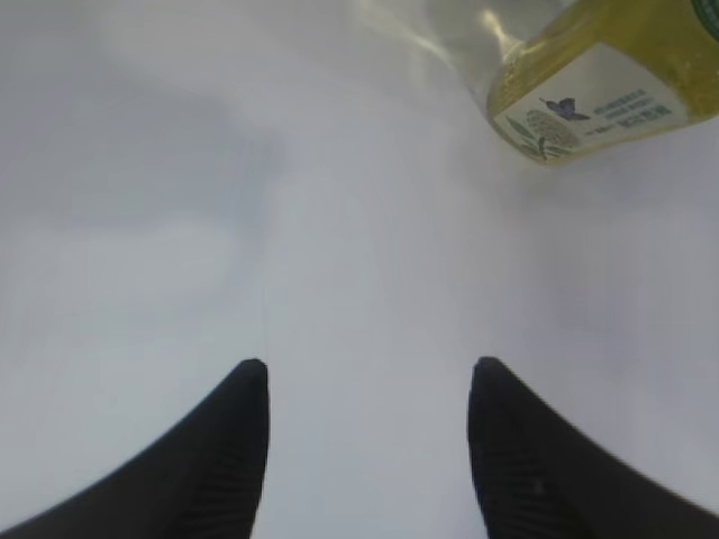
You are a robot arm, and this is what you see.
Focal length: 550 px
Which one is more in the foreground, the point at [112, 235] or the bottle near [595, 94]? bottle near [595, 94]
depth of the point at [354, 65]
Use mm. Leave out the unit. 291
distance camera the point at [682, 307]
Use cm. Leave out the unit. 31.3
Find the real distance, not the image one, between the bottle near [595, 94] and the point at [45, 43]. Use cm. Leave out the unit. 25.5
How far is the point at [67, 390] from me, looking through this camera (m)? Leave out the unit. 0.276
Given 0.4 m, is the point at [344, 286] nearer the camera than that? yes
